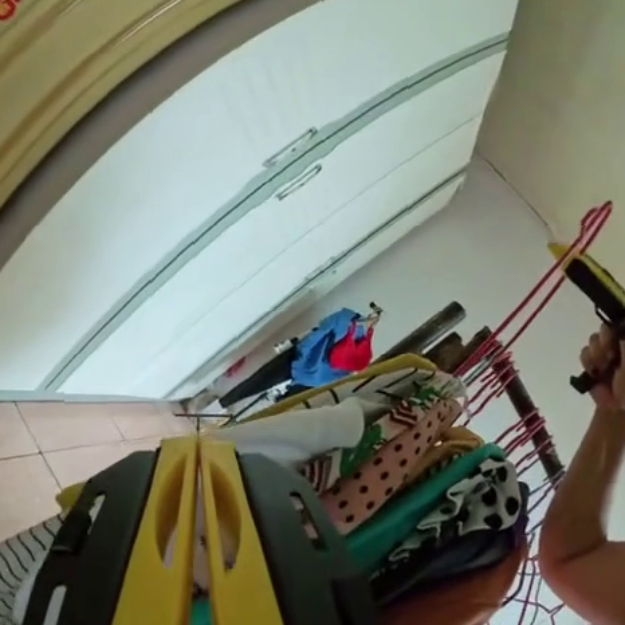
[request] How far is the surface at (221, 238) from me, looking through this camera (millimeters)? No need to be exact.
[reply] 1417
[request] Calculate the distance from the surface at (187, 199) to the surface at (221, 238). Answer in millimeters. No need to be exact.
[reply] 305
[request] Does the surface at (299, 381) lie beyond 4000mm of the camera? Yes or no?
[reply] No
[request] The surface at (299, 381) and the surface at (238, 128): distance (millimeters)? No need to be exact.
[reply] 1718
